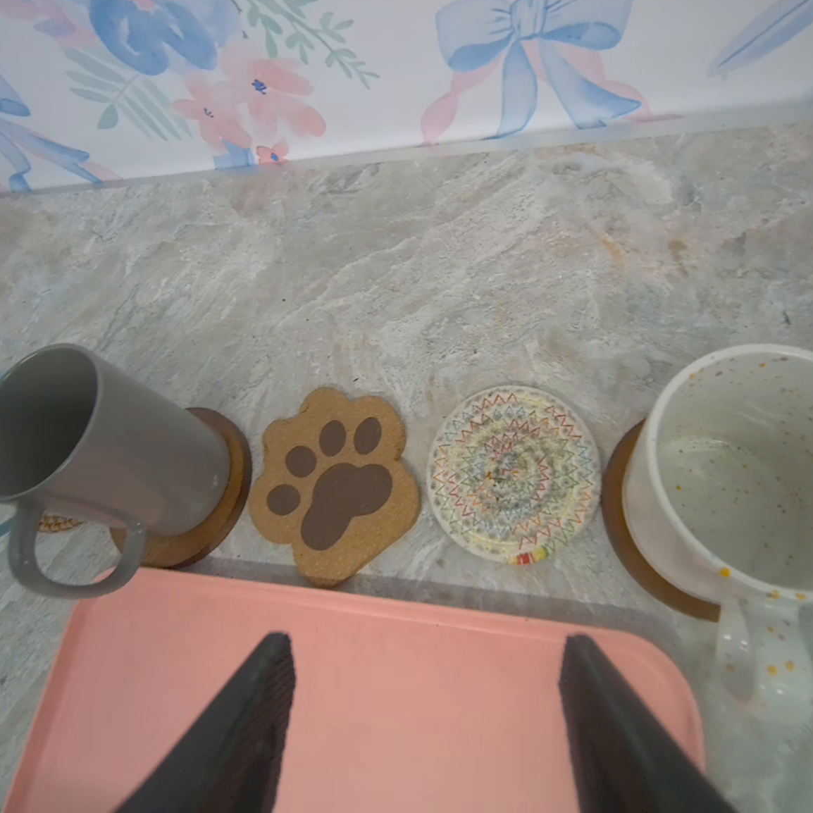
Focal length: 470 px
Q: Can you estimate how wide the woven round coaster seen at <515, 473> actually is?
A: 4.1 in.
Q: What's the camera's distance to the grey mug seen at <83, 447>?
A: 9.0 in.
